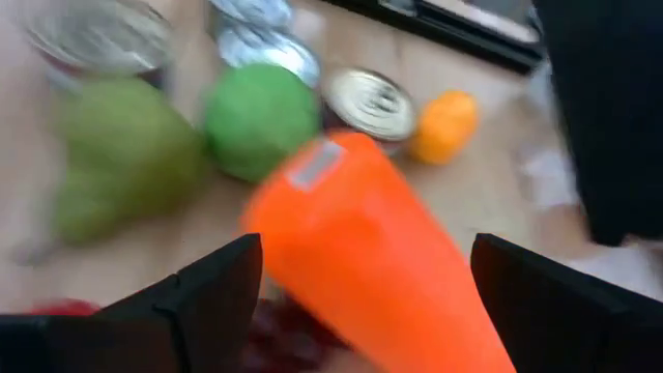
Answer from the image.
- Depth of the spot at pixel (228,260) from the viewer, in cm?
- The depth is 8.2 centimetres.
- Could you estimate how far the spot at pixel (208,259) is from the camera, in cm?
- 8.3 centimetres, roughly.
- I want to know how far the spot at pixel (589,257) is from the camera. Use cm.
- Somewhere near 33.9 centimetres.
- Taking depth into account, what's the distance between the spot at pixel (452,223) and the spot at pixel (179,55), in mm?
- Best guess: 287 millimetres.
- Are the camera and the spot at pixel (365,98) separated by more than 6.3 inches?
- Yep
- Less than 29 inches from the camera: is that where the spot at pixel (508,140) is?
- Yep
